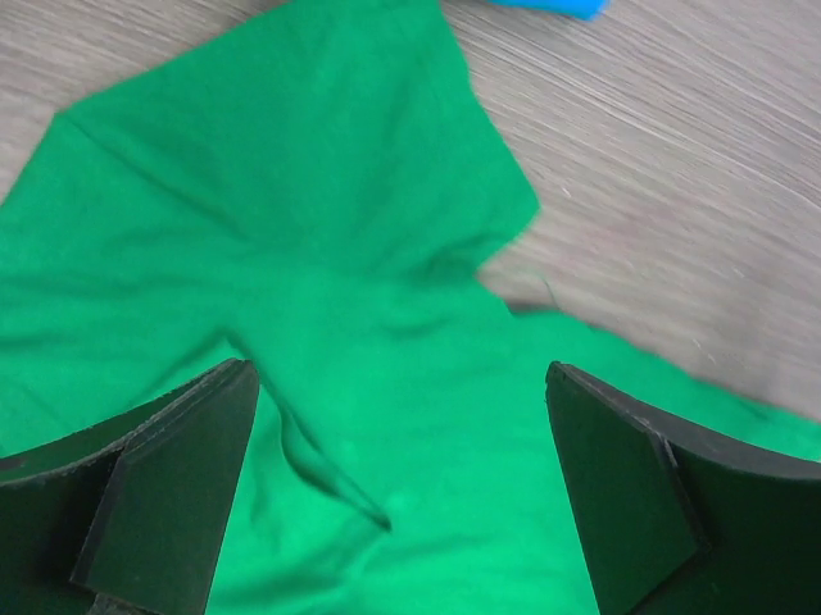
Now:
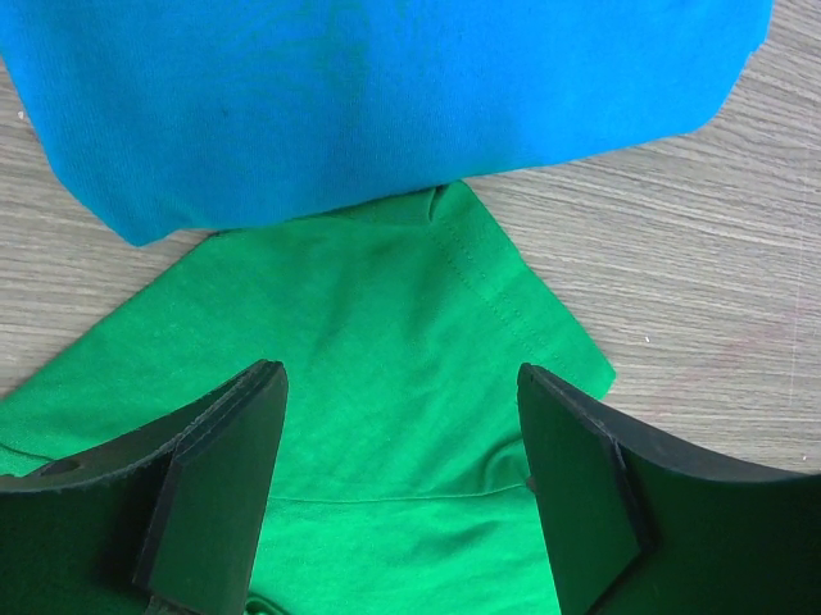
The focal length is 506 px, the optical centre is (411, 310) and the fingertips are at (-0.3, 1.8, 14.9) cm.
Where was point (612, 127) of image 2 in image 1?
out of view
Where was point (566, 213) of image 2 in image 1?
[507, 70]
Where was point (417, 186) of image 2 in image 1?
out of view
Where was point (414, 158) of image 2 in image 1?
out of view
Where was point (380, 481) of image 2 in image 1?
[335, 255]
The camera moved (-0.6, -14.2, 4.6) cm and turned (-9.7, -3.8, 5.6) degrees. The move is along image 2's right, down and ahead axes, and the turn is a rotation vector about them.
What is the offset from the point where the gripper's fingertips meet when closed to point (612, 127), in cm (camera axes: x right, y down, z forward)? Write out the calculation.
Same point in image 1: out of view, so can't triangulate
Depth by eye ≈ 15.4 cm
Right of the camera = (x - centre x) · depth / focal length = (612 - 411) · 15.4 / 506 = 6.1 cm
Down from the camera = (y - centre y) · depth / focal length = (127 - 310) · 15.4 / 506 = -5.6 cm
Offset = (right, down, depth) - fingertips = (6.1, -5.6, 15.4) - (-0.3, 1.8, 14.9) = (6.4, -7.4, 0.5) cm
Between the fingers? no
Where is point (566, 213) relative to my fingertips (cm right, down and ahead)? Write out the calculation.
Same point in image 1: (507, 70)
Lens distortion: small
With the camera's turn undone = (507, 70) rotated by (9.7, 3.8, -5.6) degrees = (523, -61)
Shift in y = -61 - 213 = -274 px
Pixels from centre = -61 - 310 = -371 px
Depth = (focal length · move down - pixels from centre · move ahead) / shift = (506 · (-14.2) - (-371) · 4.6) / (-274) = (-7185.2 - (-1706.6)) / (-274) = -5478.6 / (-274) = 20.0 cm
Right of the camera = (x - centre x) · depth / focal length = (566 - 411) · 20.0 / 506 = 6.1 cm
Down from the camera = (y - centre y) · depth / focal length = (213 - 310) · 20.0 / 506 = -3.8 cm
Offset = (right, down, depth) - fingertips = (6.1, -3.8, 20.0) - (-0.3, 1.8, 14.9) = (6.4, -5.6, 5.1) cm
Between the fingers? no
